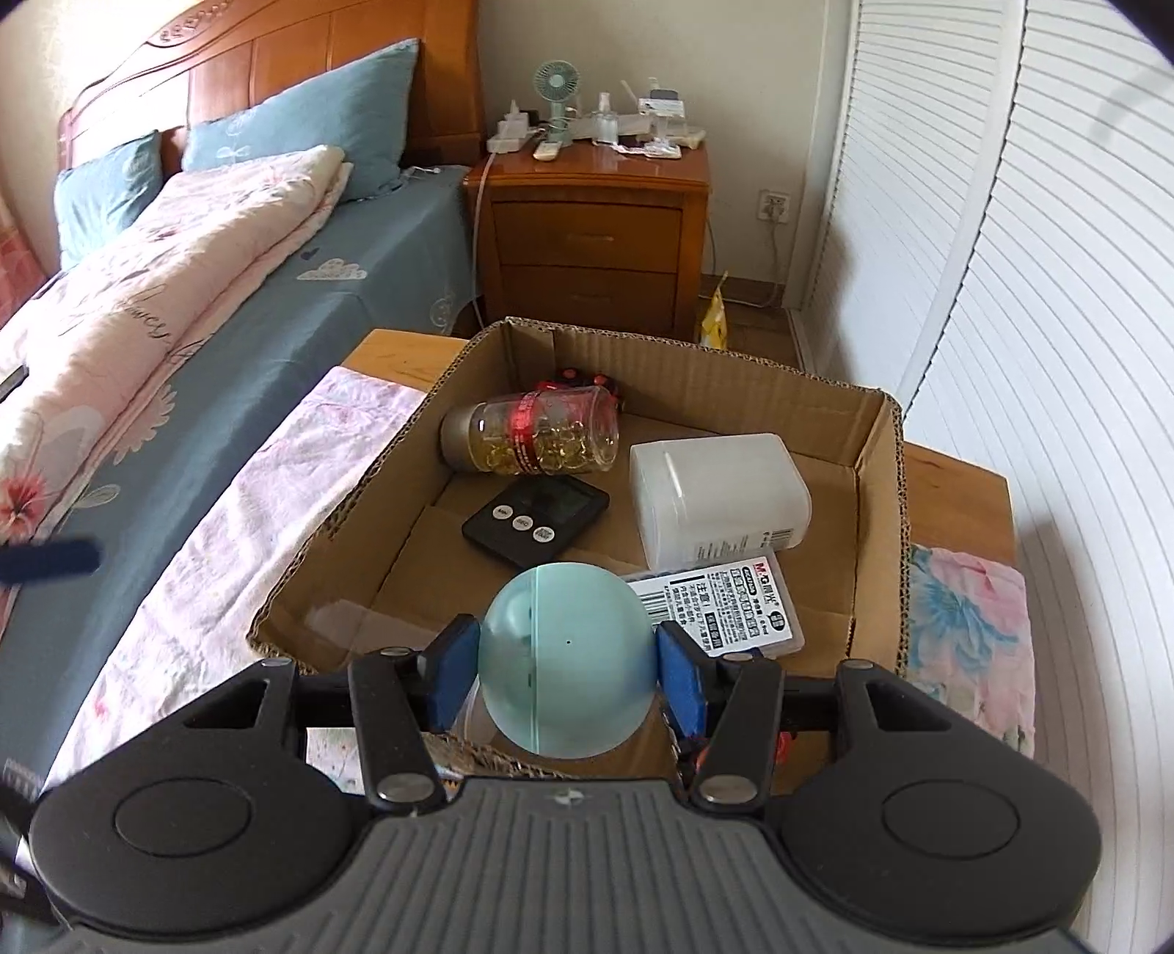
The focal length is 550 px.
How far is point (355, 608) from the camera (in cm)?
22.4
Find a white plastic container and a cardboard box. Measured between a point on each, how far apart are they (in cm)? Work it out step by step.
White plastic container: pixel (711, 498), depth ≈ 25.3 cm
Cardboard box: pixel (393, 551), depth ≈ 28.6 cm
Offset in the image plane ≈ 16.5 cm
Depth offset = 28.6 - 25.3 = 3.3 cm
Total distance = sqrt(offset in the image plane^2 + depth offset^2) = sqrt(16.5^2 + 3.3^2) = 16.8 cm
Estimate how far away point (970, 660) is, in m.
0.24
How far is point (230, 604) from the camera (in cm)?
29.3
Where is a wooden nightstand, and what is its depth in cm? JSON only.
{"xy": [593, 236], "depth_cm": 98.7}
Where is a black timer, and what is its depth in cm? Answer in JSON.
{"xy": [536, 518], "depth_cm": 28.6}
